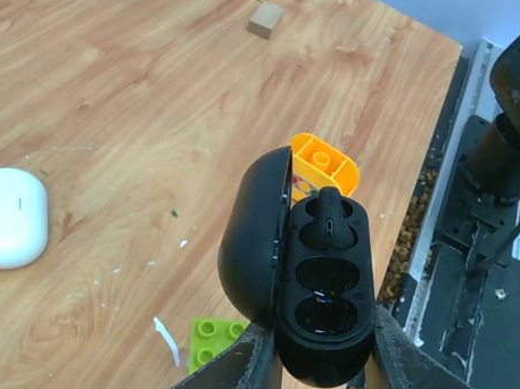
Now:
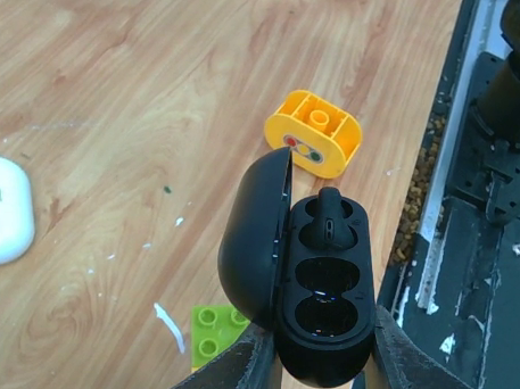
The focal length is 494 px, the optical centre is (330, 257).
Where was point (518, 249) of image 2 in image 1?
[500, 294]
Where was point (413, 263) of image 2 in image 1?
[401, 300]
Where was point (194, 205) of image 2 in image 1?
[198, 229]
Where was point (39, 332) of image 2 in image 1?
[41, 335]
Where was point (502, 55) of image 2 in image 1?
[490, 118]
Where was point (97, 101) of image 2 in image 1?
[115, 129]
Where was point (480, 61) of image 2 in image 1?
[470, 124]
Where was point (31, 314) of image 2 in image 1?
[35, 318]
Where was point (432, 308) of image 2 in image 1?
[418, 343]
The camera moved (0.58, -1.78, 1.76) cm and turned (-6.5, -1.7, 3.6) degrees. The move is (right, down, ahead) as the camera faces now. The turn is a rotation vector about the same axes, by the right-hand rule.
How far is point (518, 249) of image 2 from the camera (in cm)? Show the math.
Match in image 1: (500, 294)
Lens distortion: small
Corrected for the turn = (500, 294) rotated by (6.5, 1.7, -3.6) degrees = (517, 227)
Shift in y = 227 − 249 = -22 px
Pixels from centre = 227 − 257 = -30 px
Depth = (focal length × move down − pixels from centre × move ahead) ÷ shift = (494 × (-1.78) − (-30) × 1.76) ÷ (-22) = (-879.32 − (-52.8)) ÷ (-22) = -826.52 ÷ (-22) = 37.6 cm
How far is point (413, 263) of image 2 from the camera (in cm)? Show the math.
Match in image 1: (401, 300)
Lens distortion: small
Corrected for the turn = (401, 300) rotated by (6.5, 1.7, -3.6) degrees = (417, 239)
Shift in y = 239 − 263 = -24 px
Pixels from centre = 239 − 257 = -18 px
Depth = (focal length × move down − pixels from centre × move ahead) ÷ shift = (494 × (-1.78) − (-18) × 1.76) ÷ (-24) = (-879.32 − (-31.68)) ÷ (-24) = -847.64 ÷ (-24) = 35.3 cm
